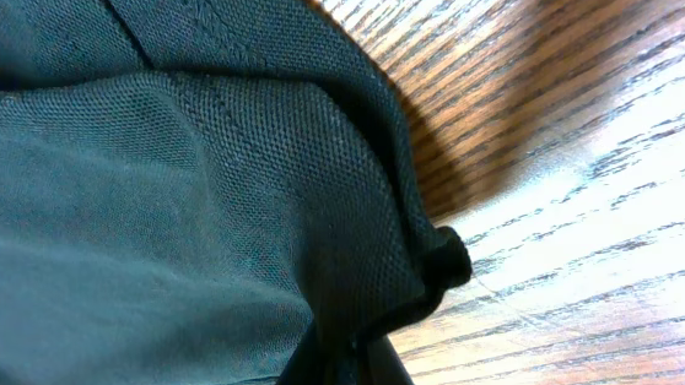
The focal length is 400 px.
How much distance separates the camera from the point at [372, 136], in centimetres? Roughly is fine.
8 centimetres
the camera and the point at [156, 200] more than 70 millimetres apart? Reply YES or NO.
YES
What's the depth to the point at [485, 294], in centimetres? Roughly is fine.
10 centimetres
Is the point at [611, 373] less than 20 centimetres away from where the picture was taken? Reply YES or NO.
YES
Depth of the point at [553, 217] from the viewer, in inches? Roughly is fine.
3 inches
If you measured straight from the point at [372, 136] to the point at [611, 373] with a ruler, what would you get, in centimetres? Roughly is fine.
9 centimetres
